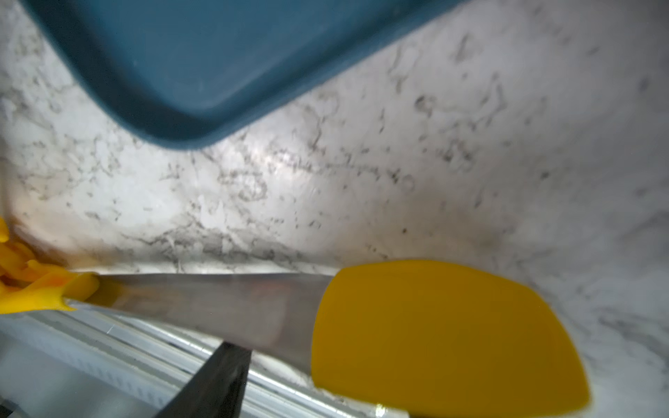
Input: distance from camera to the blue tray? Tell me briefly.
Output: Somewhere near 7.6cm.
